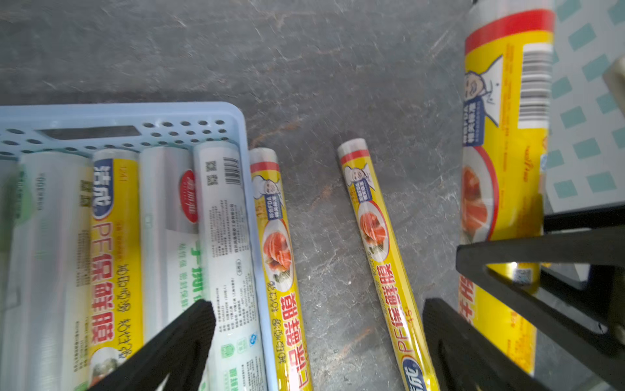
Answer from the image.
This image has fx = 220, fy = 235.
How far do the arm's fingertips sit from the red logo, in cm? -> 18.8
